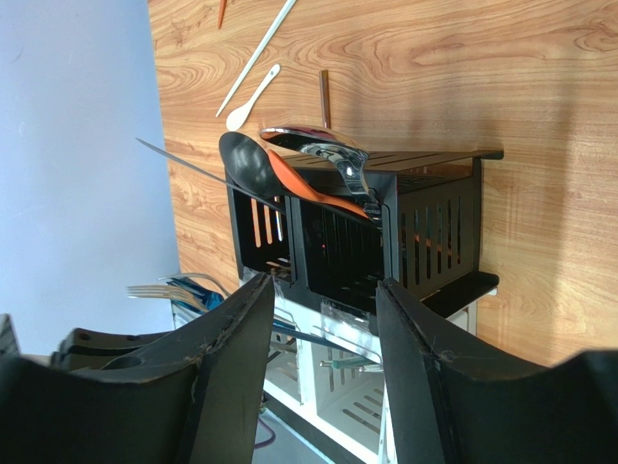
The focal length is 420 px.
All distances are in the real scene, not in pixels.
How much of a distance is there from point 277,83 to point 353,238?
25.3 centimetres

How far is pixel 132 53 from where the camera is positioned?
2.547 feet

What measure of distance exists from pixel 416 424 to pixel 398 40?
1.136 feet

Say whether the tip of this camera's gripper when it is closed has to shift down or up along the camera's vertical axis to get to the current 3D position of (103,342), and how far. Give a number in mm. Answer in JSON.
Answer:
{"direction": "down", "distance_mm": 64}

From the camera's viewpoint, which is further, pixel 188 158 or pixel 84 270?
pixel 84 270

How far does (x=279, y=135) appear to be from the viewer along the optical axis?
175 mm

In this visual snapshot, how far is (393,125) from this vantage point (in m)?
0.380

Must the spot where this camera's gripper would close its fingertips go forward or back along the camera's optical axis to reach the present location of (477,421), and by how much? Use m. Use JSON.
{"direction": "back", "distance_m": 0.097}

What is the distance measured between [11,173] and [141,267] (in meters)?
0.279

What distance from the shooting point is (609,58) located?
0.245 m

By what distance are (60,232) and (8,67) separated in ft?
0.919

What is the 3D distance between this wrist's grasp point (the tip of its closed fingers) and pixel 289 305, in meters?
0.193

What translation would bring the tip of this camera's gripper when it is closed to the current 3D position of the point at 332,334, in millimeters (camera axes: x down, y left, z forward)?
(58, -12, 151)

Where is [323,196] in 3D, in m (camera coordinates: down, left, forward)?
(-0.023, -0.010, 0.267)

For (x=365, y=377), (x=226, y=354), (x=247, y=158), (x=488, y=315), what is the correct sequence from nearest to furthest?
1. (x=226, y=354)
2. (x=247, y=158)
3. (x=488, y=315)
4. (x=365, y=377)

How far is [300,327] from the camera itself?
0.331 m

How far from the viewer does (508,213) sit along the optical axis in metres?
0.314

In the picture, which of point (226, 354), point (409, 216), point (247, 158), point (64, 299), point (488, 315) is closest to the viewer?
point (226, 354)

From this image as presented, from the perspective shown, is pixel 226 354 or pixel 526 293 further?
pixel 526 293

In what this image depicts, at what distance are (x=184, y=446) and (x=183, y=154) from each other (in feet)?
2.341

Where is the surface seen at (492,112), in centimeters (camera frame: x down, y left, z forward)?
(-9.0, -13.8, 30.7)

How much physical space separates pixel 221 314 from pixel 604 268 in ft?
0.911

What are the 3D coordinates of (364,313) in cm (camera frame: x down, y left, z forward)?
(5.3, -3.6, 26.9)

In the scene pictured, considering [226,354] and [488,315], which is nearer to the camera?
[226,354]

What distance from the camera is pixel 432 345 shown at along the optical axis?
0.080m

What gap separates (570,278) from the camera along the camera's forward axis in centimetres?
29.0

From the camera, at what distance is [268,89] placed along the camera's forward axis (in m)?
0.510
